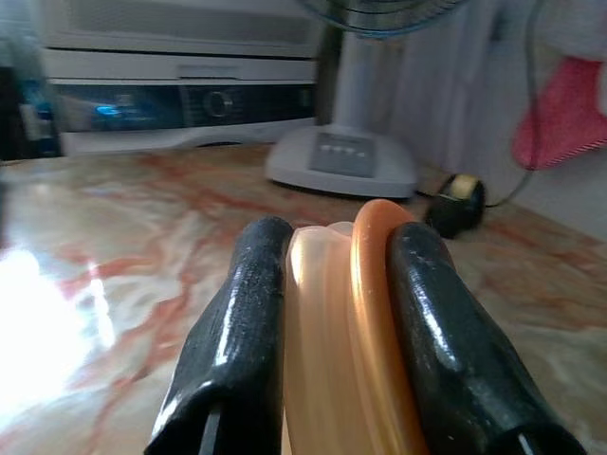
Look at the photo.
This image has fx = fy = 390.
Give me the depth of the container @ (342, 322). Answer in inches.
3.0 inches.
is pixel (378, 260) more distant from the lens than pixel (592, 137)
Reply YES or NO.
NO.
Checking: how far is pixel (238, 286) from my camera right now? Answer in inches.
2.8 inches.
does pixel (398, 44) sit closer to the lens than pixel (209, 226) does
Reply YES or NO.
NO.
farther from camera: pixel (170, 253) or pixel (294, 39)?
Pixel (294, 39).
